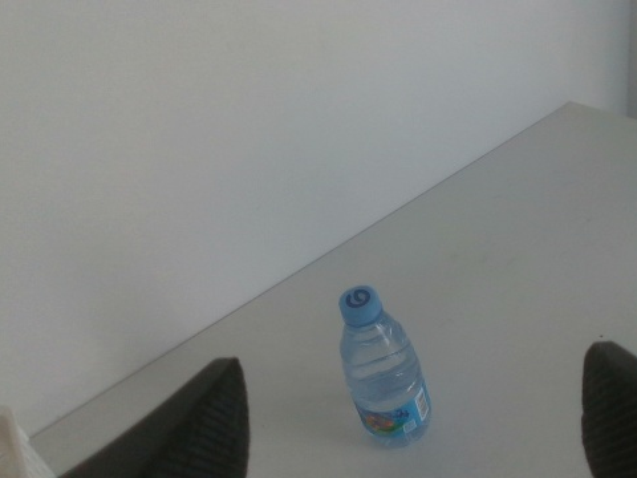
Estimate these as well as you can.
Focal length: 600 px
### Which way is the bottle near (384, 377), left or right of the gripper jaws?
Left.

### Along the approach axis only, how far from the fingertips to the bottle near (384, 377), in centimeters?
30.3cm.

